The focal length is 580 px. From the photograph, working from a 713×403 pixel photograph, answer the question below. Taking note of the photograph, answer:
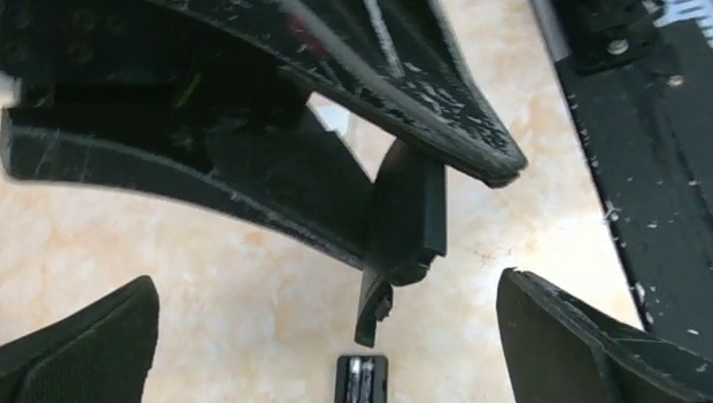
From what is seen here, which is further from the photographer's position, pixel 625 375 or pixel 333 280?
pixel 333 280

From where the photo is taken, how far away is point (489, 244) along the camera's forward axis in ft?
1.45

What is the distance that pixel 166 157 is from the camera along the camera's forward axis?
163 millimetres

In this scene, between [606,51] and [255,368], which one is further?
[606,51]

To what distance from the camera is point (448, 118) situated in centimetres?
14.3

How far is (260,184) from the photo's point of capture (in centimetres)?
17.1

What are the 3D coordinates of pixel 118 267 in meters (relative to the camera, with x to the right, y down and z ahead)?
(-0.218, 0.060, 0.521)

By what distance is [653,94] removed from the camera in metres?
0.46

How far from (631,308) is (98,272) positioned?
0.44m

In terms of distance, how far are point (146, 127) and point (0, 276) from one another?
491 mm

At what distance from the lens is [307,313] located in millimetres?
453

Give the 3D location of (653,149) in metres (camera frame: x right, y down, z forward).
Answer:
(0.222, -0.039, 0.441)

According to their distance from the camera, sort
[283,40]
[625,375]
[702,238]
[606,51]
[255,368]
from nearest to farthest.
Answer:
[625,375], [283,40], [702,238], [255,368], [606,51]

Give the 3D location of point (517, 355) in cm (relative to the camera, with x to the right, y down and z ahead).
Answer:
(3.8, 3.6, 13.7)

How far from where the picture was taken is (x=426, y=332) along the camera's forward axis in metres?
0.42

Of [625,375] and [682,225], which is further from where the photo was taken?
[682,225]

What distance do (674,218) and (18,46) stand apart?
41.6 centimetres

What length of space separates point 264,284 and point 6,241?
297 mm

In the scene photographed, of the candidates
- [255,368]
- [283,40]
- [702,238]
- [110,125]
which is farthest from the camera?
[255,368]

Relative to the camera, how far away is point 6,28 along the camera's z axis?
134 mm

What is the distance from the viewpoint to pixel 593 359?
0.330ft

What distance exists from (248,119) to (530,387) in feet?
0.38

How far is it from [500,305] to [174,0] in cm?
10.9
